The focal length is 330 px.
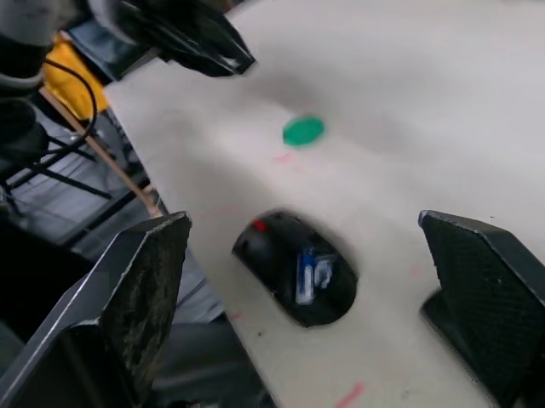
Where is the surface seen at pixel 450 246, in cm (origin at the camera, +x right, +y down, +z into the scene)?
(4.7, 1.1, 8.6)

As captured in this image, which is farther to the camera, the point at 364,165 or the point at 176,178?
the point at 176,178

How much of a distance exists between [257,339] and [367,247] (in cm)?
10.2

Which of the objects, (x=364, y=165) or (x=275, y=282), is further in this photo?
(x=364, y=165)

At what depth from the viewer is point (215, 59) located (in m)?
0.196

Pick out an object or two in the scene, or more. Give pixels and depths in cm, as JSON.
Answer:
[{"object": "green disc", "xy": [303, 130], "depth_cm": 34.2}]

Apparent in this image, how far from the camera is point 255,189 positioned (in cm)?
32.0

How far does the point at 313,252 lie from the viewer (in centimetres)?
22.8

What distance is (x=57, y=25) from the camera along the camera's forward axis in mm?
260

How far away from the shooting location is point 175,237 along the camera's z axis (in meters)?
0.089

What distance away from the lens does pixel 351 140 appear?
30.8 centimetres

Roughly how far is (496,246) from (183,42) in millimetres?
196

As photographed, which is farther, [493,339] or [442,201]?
[442,201]

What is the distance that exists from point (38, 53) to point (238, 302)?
0.883ft

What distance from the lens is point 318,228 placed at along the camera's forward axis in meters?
0.267

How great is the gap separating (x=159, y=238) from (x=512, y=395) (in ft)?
0.266

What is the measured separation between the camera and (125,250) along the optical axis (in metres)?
0.068

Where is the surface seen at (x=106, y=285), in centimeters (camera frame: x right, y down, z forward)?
(-3.1, 1.5, 6.0)
